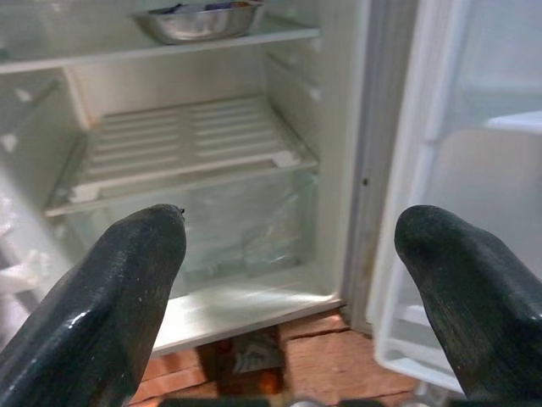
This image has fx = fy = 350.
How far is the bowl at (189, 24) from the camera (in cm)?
37.9
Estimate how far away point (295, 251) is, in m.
0.636
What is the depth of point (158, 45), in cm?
38.1
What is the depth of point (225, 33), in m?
0.376
